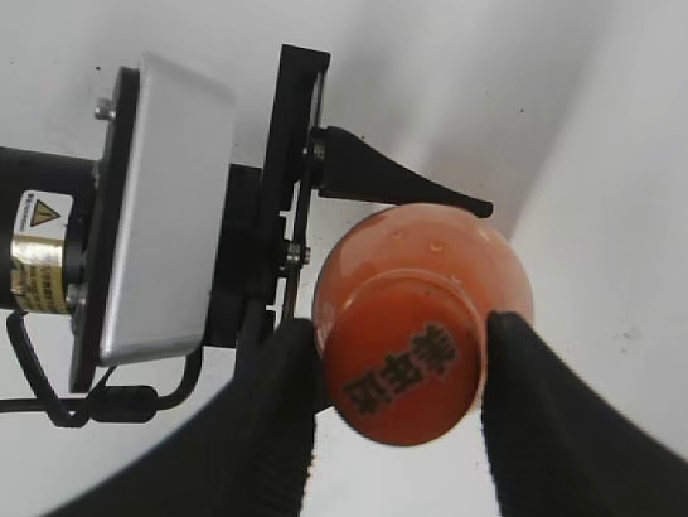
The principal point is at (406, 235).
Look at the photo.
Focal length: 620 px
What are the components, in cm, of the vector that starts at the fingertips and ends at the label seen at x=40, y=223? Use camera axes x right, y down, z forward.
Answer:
(-11.9, -2.9, 8.4)
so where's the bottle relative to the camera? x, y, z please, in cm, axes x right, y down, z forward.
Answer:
(0.1, 0.9, 11.5)
